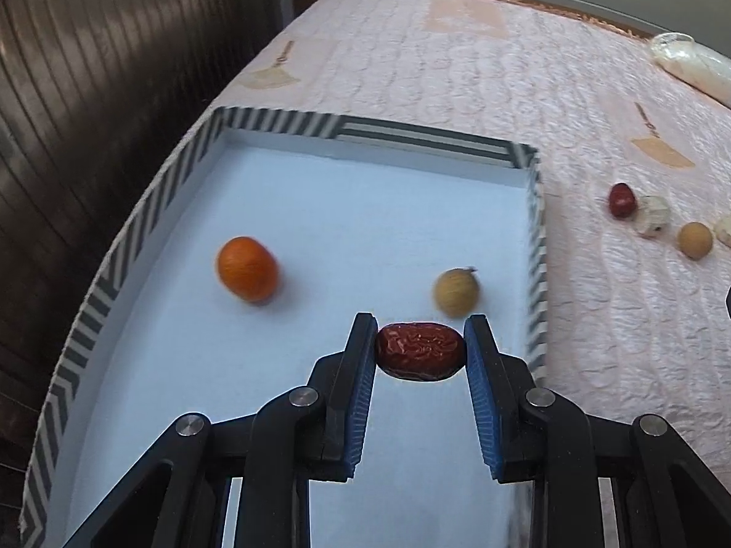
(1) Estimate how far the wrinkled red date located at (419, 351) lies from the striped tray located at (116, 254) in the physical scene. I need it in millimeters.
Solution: 174 millimeters.
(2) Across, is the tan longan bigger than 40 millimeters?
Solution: No.
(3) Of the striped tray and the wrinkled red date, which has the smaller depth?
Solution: The wrinkled red date.
